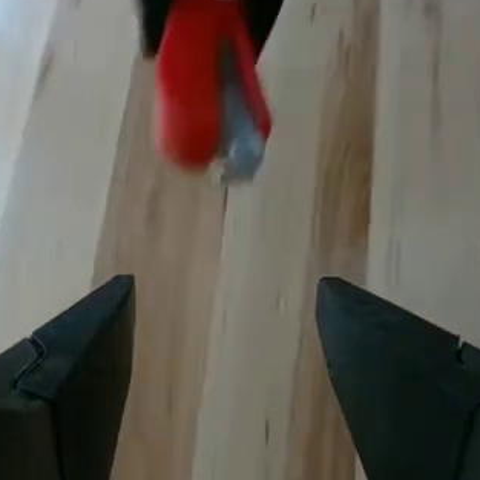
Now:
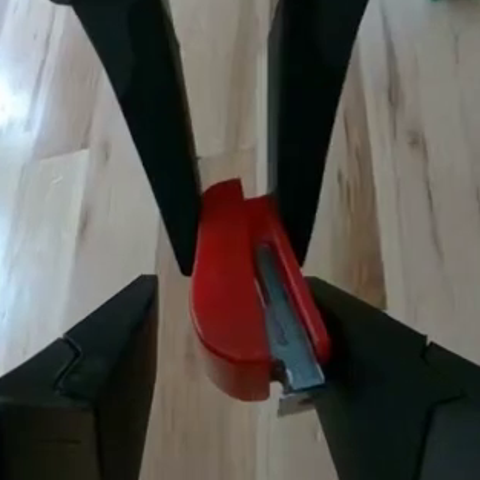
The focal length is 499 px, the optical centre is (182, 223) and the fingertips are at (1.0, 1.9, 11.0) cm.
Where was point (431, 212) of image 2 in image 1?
[436, 82]
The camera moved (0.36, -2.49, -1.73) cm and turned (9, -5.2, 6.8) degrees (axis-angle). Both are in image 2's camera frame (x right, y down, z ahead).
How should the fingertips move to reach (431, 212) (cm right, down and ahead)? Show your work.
In image 1: (436, 82)
Lens distortion: small
Corrected for the turn = (436, 82) rotated by (-9, 5.2, -6.8) degrees = (471, 127)
Disparity in y = 127 - 212 = -85 px
Pixels from centre = 127 - 223 = -96 px
Depth = (focal length * move down - pixels from centre * move ahead) / disparity = (499 * (-2.49) - (-96) * (-1.73)) / (-85) = (-1242.51 - 166.08) / (-85) = -1408.59 / (-85) = 16.6 cm
Right of the camera = (x - centre x) * depth / focal length = (431 - 182) * 16.6 / 499 = 8.3 cm
Down from the camera = (y - centre y) * depth / focal length = (212 - 223) * 16.6 / 499 = -0.4 cm
Offset = (right, down, depth) - fingertips = (8.3, -0.4, 16.6) - (1.0, 1.9, 11.0) = (7.3, -2.3, 5.6) cm
Between the fingers? no
